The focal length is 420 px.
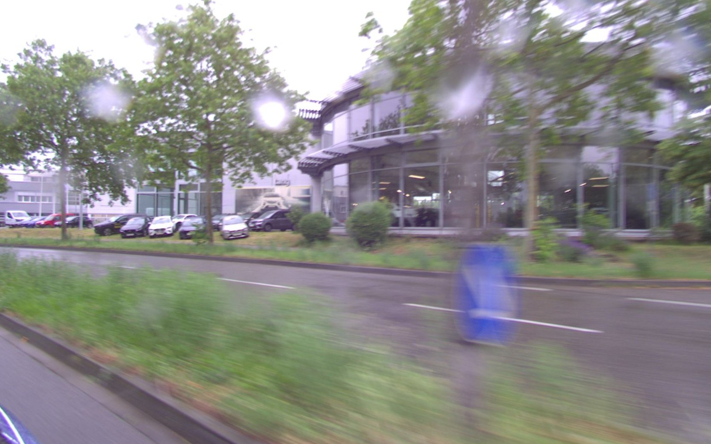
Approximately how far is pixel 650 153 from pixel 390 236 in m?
14.9

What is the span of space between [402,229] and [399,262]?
11.0 metres

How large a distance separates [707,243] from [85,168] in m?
37.2

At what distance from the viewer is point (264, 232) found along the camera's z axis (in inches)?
1320

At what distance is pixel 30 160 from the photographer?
29344 mm

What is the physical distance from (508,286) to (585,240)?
413 inches

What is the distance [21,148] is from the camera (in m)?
27.6

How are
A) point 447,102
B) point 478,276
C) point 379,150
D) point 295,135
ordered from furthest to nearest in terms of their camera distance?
point 379,150, point 295,135, point 478,276, point 447,102

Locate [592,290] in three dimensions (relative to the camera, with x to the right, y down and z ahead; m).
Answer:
(4.98, 1.41, 9.01)

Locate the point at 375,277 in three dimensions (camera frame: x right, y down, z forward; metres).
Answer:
(0.54, 1.46, 11.49)

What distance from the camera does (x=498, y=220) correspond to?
72.9ft

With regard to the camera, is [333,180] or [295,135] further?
[333,180]

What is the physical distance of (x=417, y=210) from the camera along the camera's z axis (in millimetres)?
26548

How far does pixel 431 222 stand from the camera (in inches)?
1049

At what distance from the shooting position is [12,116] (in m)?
25.4

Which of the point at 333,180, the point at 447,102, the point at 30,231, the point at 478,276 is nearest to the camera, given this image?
the point at 447,102

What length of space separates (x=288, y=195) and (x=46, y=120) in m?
19.8

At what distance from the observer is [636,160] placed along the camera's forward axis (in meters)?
27.4

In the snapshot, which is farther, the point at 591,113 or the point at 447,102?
the point at 591,113

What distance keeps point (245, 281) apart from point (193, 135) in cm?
1160

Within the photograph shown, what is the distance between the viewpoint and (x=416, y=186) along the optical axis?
111 ft

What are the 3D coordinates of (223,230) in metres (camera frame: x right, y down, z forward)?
(-9.03, 0.58, 28.75)

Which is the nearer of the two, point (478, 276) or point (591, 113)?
point (478, 276)
